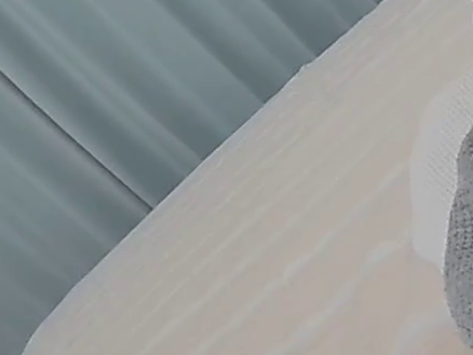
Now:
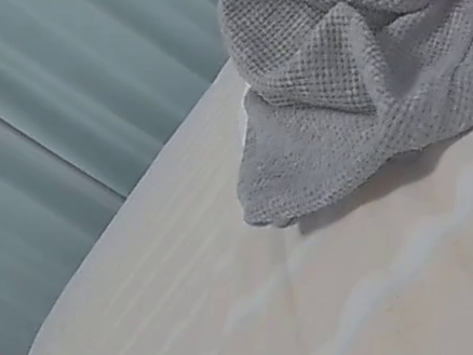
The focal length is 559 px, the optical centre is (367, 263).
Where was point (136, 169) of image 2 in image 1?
[170, 173]
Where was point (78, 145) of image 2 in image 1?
[108, 139]
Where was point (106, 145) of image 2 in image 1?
[135, 144]
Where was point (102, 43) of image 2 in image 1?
[151, 36]
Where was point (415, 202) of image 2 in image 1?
out of view
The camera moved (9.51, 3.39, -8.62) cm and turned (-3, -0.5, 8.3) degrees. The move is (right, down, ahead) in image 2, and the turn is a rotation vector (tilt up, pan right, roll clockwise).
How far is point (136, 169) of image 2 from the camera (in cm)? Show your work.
Same point in image 1: (170, 173)
Lens distortion: too large to triangulate
Depth by eye ≈ 146.9 cm
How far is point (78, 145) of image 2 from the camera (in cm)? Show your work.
Same point in image 1: (108, 139)
Lens distortion: too large to triangulate
Depth by eye ≈ 140.9 cm
